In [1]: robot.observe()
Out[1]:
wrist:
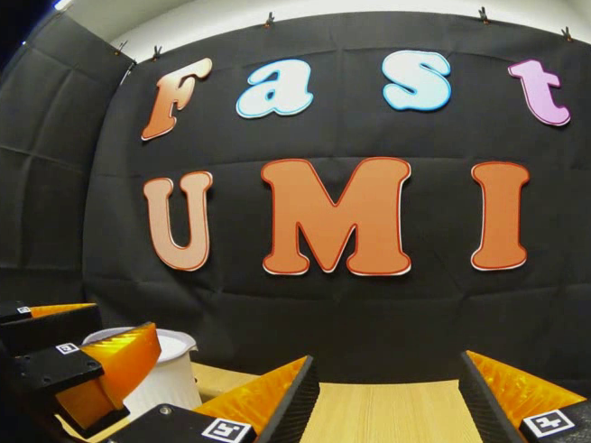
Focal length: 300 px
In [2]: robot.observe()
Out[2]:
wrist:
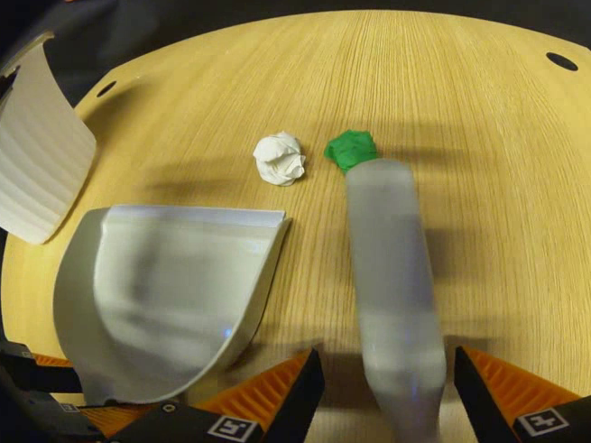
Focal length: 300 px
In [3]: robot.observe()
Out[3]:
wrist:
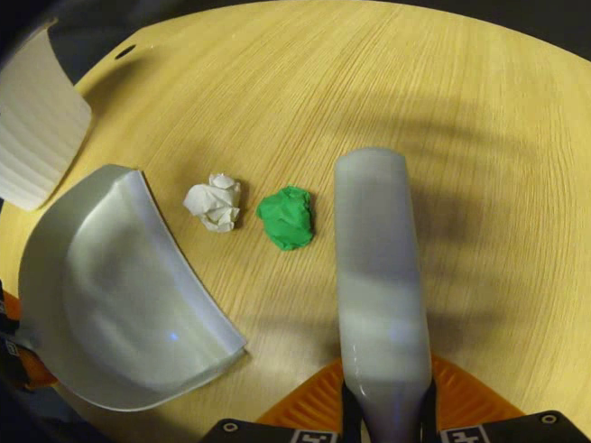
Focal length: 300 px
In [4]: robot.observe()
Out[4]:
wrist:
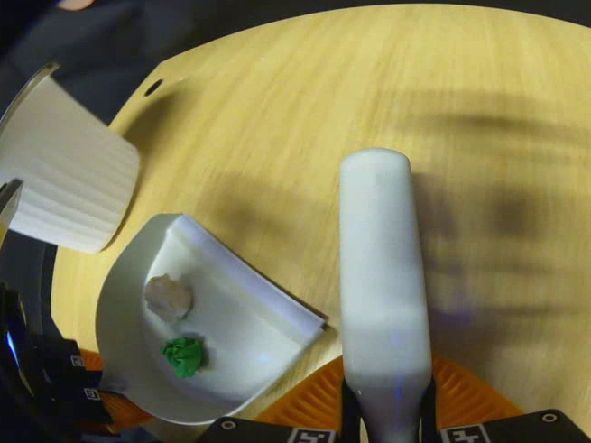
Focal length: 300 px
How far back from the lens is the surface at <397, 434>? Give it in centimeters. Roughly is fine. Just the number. 9
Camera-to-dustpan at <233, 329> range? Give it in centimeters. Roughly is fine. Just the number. 23
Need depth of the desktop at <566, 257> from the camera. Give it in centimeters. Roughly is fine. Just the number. 14
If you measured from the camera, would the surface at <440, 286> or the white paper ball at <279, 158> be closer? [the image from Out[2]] surface at <440, 286>
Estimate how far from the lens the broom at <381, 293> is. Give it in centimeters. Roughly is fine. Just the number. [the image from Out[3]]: 11
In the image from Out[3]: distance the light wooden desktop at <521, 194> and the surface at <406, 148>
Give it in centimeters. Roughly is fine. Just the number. 10
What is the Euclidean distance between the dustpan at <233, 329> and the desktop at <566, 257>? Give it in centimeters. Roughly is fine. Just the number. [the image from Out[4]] 28
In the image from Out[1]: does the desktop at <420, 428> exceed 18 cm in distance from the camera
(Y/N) Y
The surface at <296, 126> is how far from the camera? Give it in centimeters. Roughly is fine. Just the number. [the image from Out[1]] 69
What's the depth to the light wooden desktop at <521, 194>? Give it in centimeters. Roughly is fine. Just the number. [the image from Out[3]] 16
